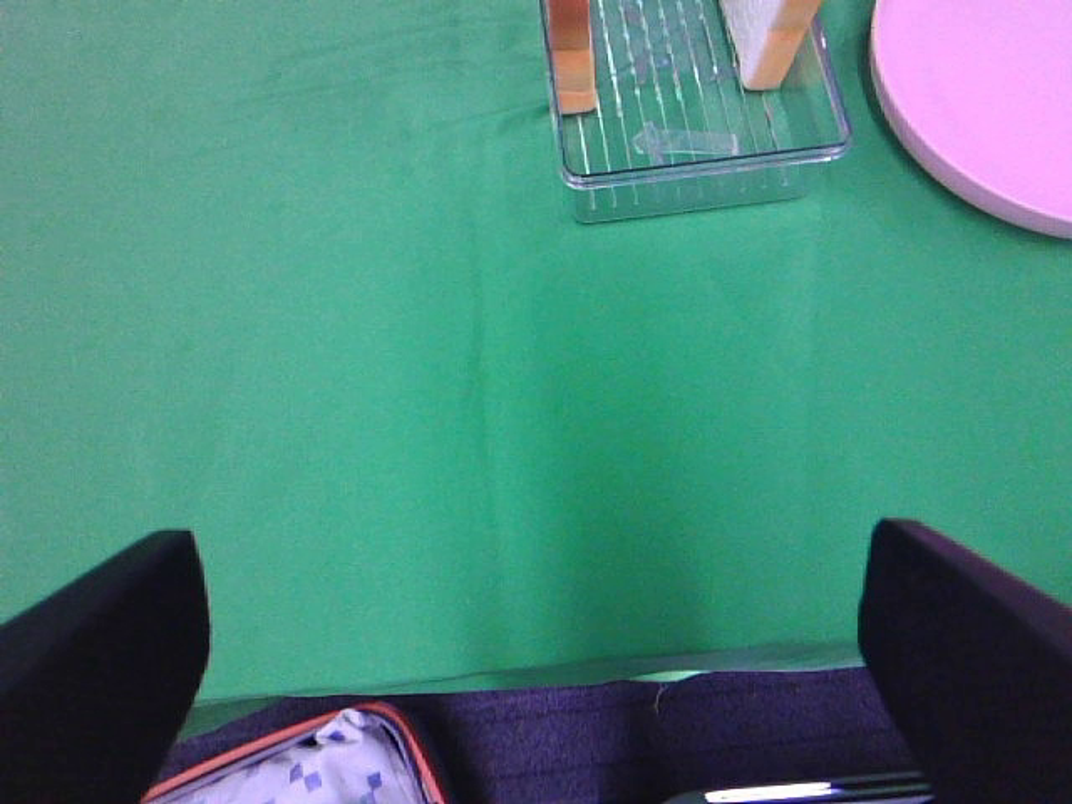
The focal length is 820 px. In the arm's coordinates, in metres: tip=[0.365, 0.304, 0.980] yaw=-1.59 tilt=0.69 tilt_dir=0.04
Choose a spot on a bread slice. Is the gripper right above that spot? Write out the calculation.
Bread slice: pixel (767, 29)
Where the gripper would land: (544, 624)
Error right in the picture ≈ 0.107 m
Error up in the picture ≈ 0.277 m
Picture right, in the arm's axes = (cos(yaw), sin(yaw)) = (cos(-1.59), sin(-1.59)) = (-0.019, -1.000)
Picture up, in the arm's axes = (-sin(yaw), cos(yaw)) = (1.000, -0.019)
Move = error right × picture right + error up × picture up = 0.107 × (-0.019, -1.000) + 0.277 × (1.000, -0.019) = (0.275, -0.112) m
Target = tip + move = (0.365, 0.304) + (0.275, -0.112) = (0.640, 0.192) m
Distance to move = √(0.275² + (-0.112)²) = 0.297 m
Lined up (within 0.02 m)? 0.297 ≥ 0.02, so no
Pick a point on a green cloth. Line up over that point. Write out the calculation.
Green cloth: pixel (463, 431)
Where the gripper would land: (544, 624)
Error right in the picture ≈ -0.039 m
Error up in the picture ≈ 0.086 m
Picture right, in the arm's axes = (cos(yaw), sin(yaw)) = (cos(-1.59), sin(-1.59)) = (-0.019, -1.000)
Picture up, in the arm's axes = (-sin(yaw), cos(yaw)) = (1.000, -0.019)
Move = error right × picture right + error up × picture up = -0.039 × (-0.019, -1.000) + 0.086 × (1.000, -0.019) = (0.087, 0.037) m
Target = tip + move = (0.365, 0.304) + (0.087, 0.037) = (0.452, 0.341) m
Distance to move = √(0.087² + 0.037²) = 0.095 m
Lined up before moving (within 0.02 m)? 0.095 ≥ 0.02, so no
